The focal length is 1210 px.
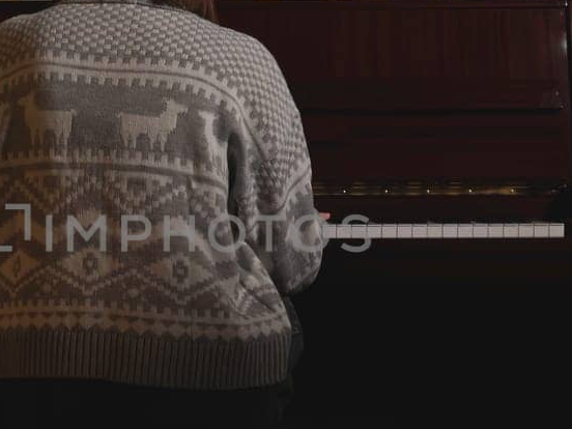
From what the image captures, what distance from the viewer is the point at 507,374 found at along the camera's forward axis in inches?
84.8

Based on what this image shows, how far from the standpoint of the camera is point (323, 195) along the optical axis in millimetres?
1915

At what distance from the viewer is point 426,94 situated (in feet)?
6.97

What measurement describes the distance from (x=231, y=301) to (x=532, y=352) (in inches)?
36.4

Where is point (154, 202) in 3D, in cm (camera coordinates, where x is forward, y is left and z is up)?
(133, 14, 1)

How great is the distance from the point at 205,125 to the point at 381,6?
2.95ft

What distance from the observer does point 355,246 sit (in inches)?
72.5

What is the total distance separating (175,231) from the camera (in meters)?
1.33

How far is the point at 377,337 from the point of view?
7.02 ft

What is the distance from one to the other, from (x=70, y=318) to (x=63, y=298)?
0.08 feet

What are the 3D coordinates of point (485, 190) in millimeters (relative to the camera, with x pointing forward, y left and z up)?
(2012, -317, 39)

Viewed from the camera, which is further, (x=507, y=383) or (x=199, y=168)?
(x=507, y=383)

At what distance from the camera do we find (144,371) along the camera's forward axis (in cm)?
135

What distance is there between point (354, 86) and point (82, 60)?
864 millimetres

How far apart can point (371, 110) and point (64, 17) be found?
86 cm

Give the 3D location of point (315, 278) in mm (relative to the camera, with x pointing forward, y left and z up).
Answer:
(1714, -39, -89)

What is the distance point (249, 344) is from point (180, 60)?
327 millimetres

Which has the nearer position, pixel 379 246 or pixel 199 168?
pixel 199 168

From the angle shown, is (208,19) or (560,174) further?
(560,174)

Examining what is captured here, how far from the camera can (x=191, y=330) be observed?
135cm

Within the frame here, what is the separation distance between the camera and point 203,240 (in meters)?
1.35
